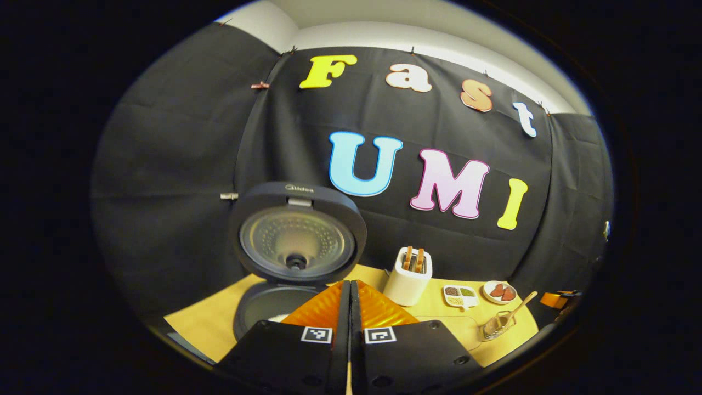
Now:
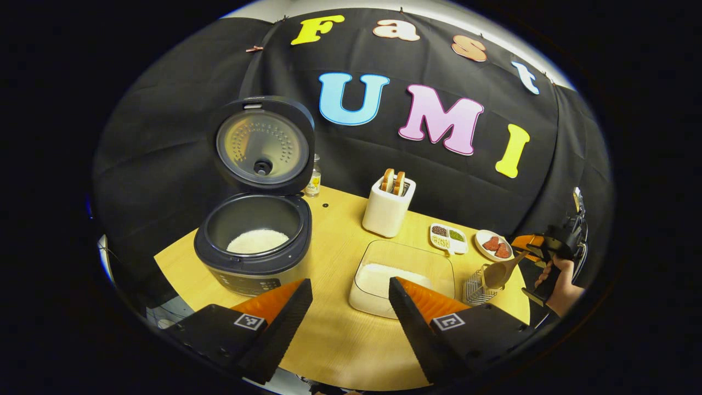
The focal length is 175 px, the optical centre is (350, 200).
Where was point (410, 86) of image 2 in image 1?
[423, 151]
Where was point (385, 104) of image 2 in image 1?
[397, 171]
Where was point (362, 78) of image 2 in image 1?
[375, 140]
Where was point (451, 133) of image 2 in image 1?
[459, 199]
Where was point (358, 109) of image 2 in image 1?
[370, 178]
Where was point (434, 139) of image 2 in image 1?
[444, 207]
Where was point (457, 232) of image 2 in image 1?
[467, 289]
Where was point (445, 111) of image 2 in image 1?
[454, 176]
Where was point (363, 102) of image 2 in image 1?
[376, 170]
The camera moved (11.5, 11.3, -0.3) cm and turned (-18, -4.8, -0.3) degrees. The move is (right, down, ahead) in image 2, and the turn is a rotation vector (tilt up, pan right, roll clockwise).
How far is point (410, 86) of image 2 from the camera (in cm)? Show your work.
Same point in image 1: (423, 151)
Lens distortion: too large to triangulate
Depth ~ 56.4 cm
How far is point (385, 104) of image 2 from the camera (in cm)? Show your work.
Same point in image 1: (397, 171)
Lens distortion: too large to triangulate
Depth ~ 63.7 cm
